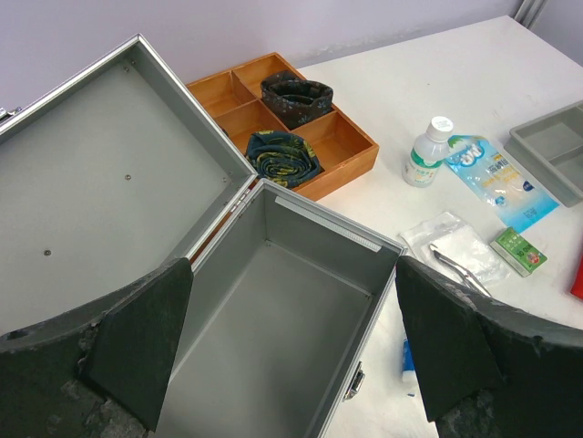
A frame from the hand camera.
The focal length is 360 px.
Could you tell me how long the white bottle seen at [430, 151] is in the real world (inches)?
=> It's 4.0 in long.
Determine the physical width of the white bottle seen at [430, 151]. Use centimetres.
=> Something like 4.5 cm.
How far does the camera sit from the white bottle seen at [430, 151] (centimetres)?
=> 45.7 cm, roughly.
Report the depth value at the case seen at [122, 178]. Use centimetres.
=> I'd estimate 30.3 cm.
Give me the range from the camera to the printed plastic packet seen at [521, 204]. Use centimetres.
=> Close to 49.4 cm.
